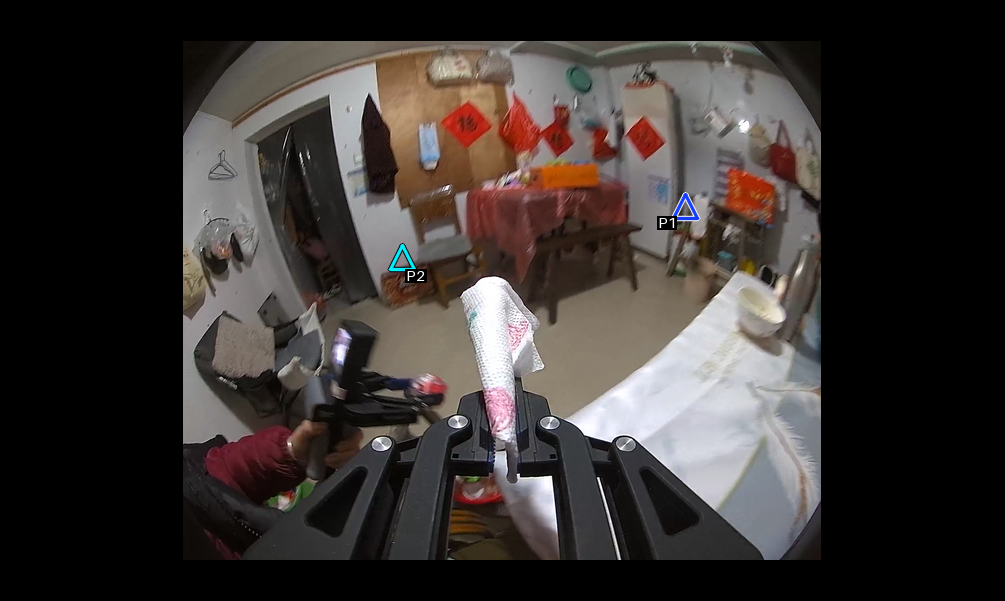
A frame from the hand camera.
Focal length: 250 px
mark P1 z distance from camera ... 176 centimetres
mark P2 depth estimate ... 192 centimetres
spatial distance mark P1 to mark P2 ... 272 centimetres
